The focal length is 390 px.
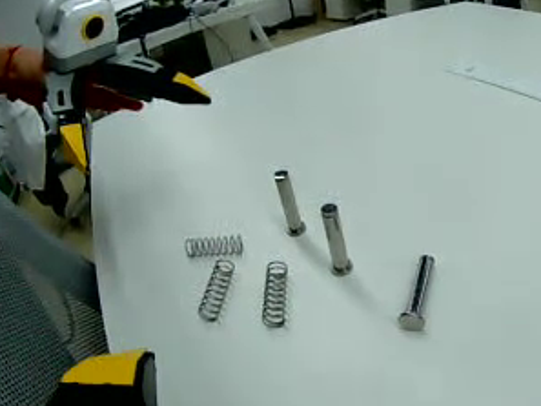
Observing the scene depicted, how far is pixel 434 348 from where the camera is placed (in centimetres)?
20.8

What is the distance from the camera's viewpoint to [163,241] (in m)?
0.373

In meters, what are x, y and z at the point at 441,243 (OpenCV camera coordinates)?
(0.131, 0.033, 0.275)

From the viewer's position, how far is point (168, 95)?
392 mm

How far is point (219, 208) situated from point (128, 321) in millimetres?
151

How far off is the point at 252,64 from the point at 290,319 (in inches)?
27.03

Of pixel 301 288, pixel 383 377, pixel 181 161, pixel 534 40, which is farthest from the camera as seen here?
pixel 534 40

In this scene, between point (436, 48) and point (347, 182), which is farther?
point (436, 48)

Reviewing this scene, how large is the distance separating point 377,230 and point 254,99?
1.311 feet

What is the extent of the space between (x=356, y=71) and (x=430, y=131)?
27.0 cm

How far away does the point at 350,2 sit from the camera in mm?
4269

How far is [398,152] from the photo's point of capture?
1.287 ft

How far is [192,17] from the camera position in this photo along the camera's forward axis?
2.114m

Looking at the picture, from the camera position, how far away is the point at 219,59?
2956 mm

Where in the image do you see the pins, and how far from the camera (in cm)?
(334, 239), 26.2 cm

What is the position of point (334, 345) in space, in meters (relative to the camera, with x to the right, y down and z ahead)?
(0.038, 0.092, 0.234)

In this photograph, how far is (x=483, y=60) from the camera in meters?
0.561

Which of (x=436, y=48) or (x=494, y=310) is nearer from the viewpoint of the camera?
(x=494, y=310)
